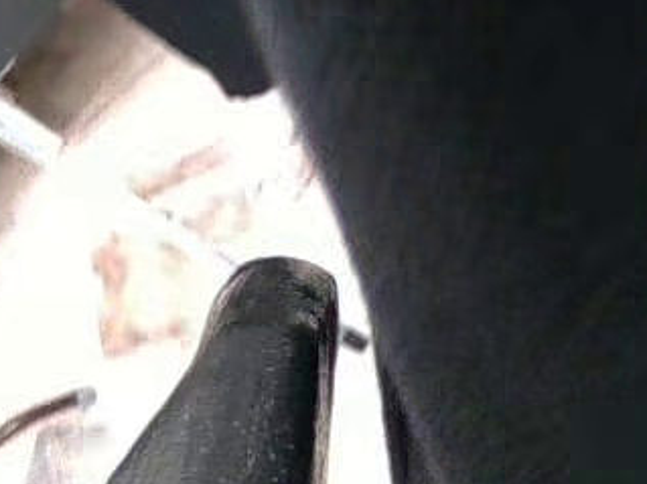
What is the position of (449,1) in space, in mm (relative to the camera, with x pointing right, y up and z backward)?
(11, 20, -68)

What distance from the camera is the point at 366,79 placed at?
72mm

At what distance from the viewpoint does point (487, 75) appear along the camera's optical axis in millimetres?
69

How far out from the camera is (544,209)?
0.224 feet

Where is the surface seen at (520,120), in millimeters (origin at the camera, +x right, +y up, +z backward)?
(17, 10, -70)

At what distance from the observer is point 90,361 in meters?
1.245

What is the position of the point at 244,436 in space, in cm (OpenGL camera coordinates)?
(-0.6, -1.6, -6.6)

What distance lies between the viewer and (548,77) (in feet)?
0.226

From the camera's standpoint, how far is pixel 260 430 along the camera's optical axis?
2.65 inches

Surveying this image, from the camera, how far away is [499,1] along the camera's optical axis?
6.8 cm

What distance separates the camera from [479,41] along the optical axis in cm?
6.9

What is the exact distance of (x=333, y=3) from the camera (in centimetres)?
6.9
